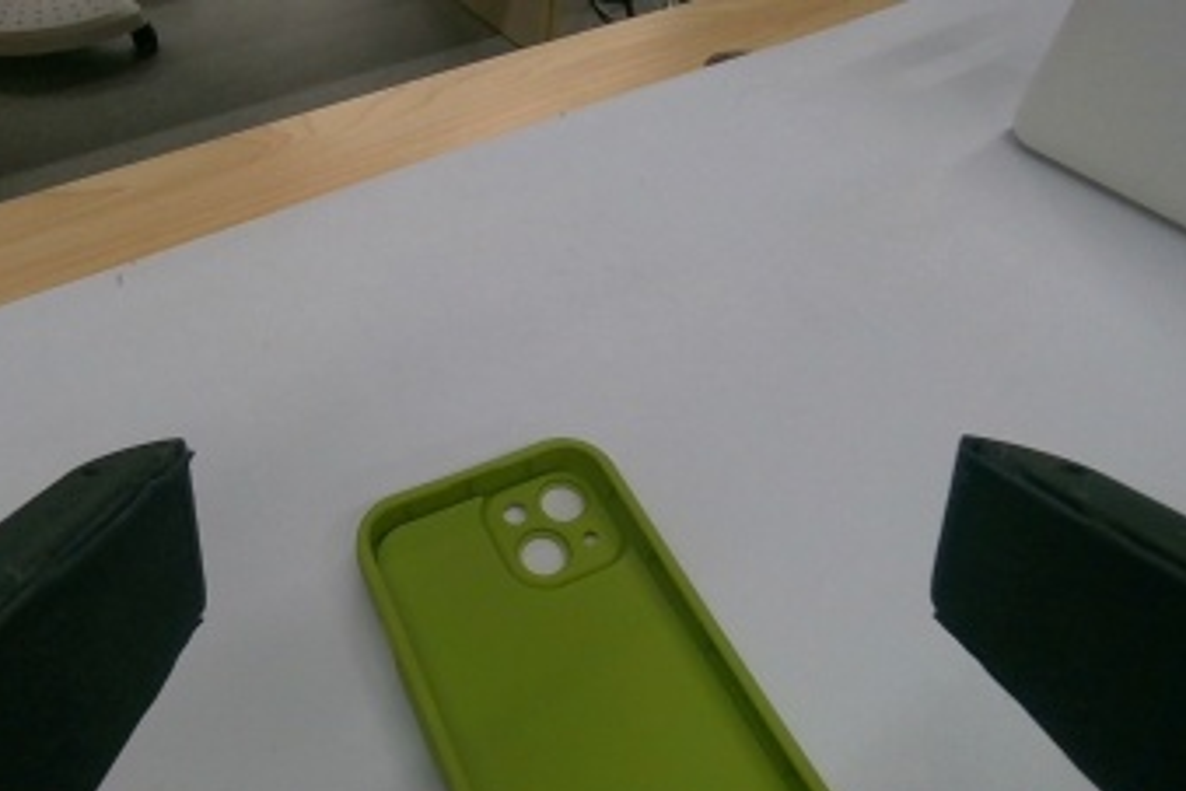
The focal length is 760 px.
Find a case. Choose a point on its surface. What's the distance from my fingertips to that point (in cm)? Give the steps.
Where the fingertips would meet: at (552, 470), depth ≈ 11.4 cm
Case: at (603, 666), depth ≈ 19.2 cm
Ahead = object depth − fingertip depth = 19.2 − 11.4 = 7.8 cm
Right of the fingertips ≈ 2.0 cm
Down from the fingertips ≈ 5.5 cm
Total distance = √(ahead² + right² + down²) = √(7.8² + 2.0² + 5.5²) = 9.8 cm
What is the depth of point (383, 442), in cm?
23.7
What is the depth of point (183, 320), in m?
0.27
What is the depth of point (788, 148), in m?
0.35
